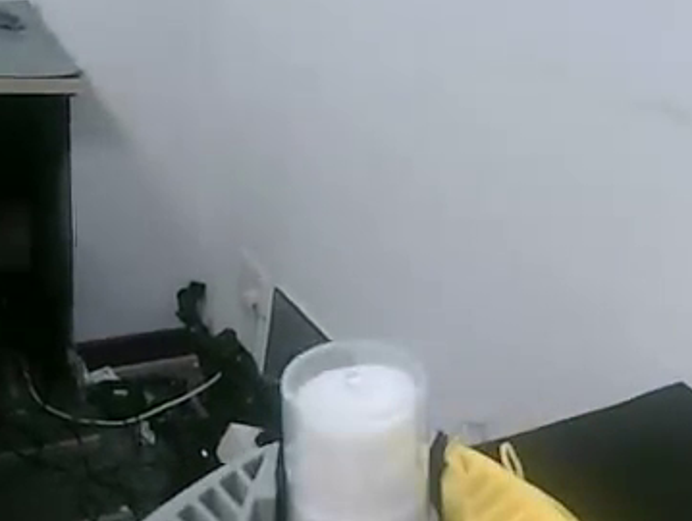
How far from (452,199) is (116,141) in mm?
913

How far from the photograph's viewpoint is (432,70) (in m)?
1.002

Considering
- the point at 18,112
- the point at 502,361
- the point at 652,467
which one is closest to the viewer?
the point at 652,467

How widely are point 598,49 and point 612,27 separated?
23 millimetres

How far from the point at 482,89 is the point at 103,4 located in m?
0.940

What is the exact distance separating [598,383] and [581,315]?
68mm

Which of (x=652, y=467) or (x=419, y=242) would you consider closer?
(x=652, y=467)

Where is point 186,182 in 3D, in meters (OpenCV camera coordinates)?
(-0.321, -0.156, 1.792)

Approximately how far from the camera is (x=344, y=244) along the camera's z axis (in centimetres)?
125.8

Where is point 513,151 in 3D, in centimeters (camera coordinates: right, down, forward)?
(17.2, -11.2, 89.8)

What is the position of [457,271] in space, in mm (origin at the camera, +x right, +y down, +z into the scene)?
(131, 12, 1020)

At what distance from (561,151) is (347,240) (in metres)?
0.462

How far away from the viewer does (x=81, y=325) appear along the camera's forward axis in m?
1.859

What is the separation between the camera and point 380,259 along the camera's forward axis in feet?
3.850

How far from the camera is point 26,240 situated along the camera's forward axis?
1727mm

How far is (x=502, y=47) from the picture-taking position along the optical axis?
2.922 ft

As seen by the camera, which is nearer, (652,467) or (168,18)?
(652,467)

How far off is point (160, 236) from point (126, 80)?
0.326 meters

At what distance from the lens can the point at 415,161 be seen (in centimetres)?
106.4

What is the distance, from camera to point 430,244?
1061 millimetres

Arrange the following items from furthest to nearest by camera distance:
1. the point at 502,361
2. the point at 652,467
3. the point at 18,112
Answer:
the point at 18,112, the point at 502,361, the point at 652,467

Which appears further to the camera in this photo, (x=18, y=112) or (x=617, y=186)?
(x=18, y=112)

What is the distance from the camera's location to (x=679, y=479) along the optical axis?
66.3 cm
